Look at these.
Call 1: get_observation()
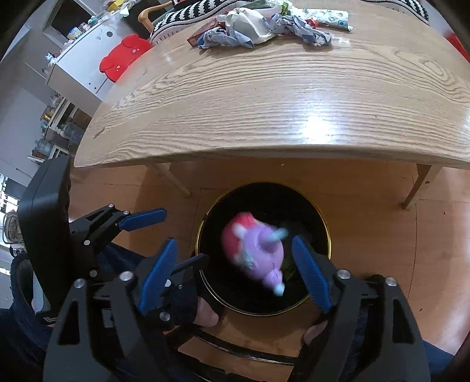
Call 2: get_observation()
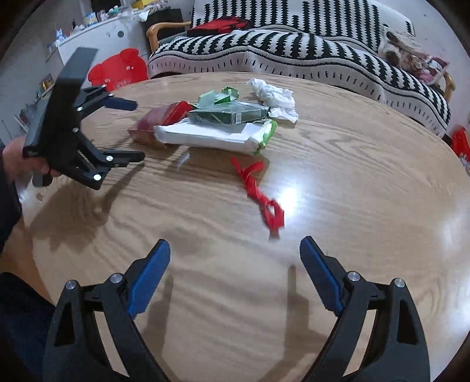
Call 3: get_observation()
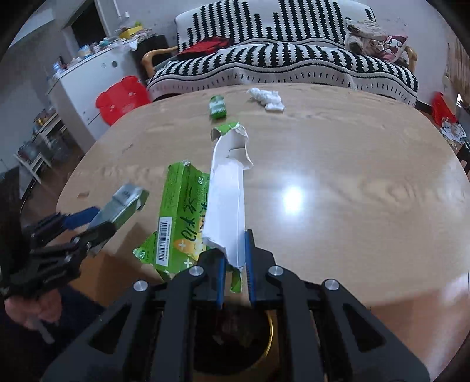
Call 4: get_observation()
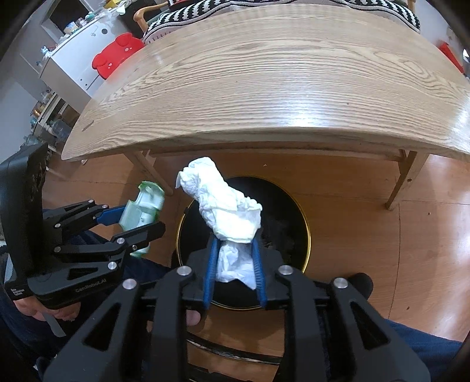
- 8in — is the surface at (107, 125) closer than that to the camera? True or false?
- False
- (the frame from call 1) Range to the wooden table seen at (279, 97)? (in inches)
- 5.5in
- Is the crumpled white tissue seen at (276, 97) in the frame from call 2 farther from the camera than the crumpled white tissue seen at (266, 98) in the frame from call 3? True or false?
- False
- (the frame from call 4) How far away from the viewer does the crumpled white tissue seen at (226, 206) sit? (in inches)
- 4.4in
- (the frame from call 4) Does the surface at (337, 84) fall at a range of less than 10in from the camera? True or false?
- True
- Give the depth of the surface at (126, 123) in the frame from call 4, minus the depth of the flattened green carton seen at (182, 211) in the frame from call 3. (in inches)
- 2.7in
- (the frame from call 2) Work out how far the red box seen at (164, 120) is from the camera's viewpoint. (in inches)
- 7.7in
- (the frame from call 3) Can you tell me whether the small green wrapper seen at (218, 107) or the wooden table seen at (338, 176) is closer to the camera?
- The wooden table
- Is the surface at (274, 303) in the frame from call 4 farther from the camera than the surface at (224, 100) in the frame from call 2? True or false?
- False
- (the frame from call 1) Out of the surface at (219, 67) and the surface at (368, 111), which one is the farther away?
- The surface at (219, 67)
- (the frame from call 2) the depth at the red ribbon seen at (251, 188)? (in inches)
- 6.6in
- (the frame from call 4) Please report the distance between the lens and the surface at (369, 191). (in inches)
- 18.4in
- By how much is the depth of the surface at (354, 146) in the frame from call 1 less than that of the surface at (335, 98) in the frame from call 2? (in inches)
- 6.2in
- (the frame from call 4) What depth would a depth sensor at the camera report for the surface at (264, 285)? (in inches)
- 2.8in
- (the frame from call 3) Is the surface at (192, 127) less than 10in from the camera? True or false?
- False
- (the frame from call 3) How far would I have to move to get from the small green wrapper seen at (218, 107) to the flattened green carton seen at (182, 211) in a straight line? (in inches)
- 11.6in
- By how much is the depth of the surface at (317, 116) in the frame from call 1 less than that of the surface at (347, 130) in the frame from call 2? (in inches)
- 3.4in
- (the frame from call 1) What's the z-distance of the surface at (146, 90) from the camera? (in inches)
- 10.6in
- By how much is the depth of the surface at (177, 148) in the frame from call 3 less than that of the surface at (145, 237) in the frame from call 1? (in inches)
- 16.0in
